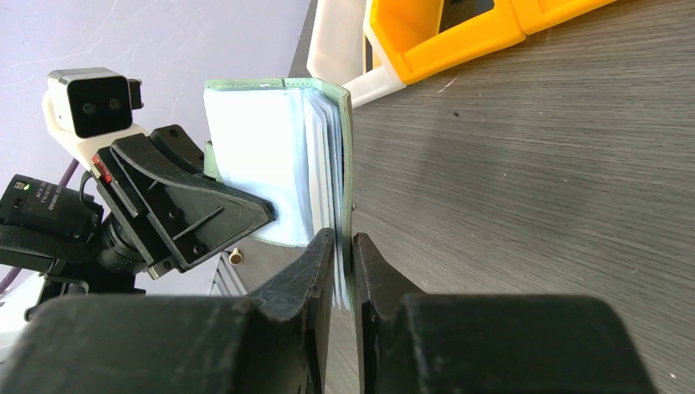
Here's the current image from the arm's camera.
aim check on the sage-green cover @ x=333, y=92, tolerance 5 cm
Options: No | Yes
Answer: Yes
